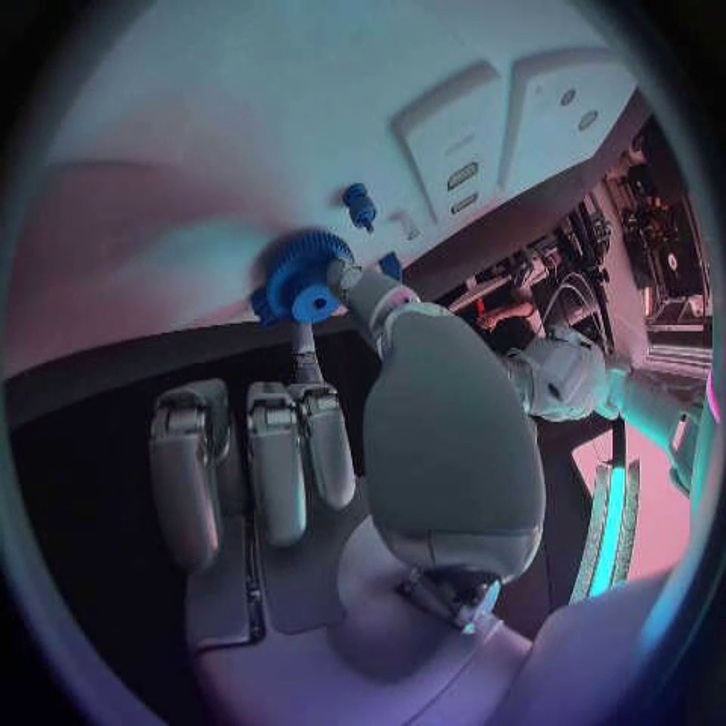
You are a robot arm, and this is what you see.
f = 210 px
How far does the gear at (x=301, y=277) sit from the small blue peg at (x=357, y=201)? Roughly 0.047 metres.
At what distance from the camera does the small blue peg at (x=357, y=201) appear? Roughly 0.093 metres.
So how far away from us is the gear at (x=301, y=277) in this picture? Roughly 0.113 metres.
I'd like the distance from the camera to the spot at (x=277, y=288). Roughly 0.116 metres.
What distance is the spot at (x=474, y=167) from the camera at? Roughly 0.094 metres.
What's the range from the camera to the spot at (x=457, y=230)? Roughly 0.194 metres.
Compute the norm of the vector from the spot at (x=262, y=266) to the spot at (x=457, y=230). Roughly 0.201 metres.
